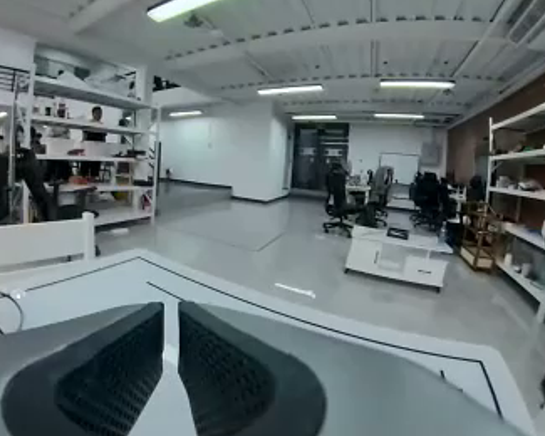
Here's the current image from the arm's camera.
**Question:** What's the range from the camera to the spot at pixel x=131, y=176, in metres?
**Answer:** Its depth is about 3.488 metres.

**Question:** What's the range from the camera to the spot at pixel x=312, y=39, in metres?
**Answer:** Its depth is about 3.135 metres.

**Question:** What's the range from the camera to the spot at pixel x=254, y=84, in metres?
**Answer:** Its depth is about 5.163 metres.

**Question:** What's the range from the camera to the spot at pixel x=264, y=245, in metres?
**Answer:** Its depth is about 3.453 metres.

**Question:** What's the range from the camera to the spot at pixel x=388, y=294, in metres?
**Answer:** Its depth is about 2.472 metres.

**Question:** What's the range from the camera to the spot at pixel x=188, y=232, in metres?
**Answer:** Its depth is about 3.465 metres.

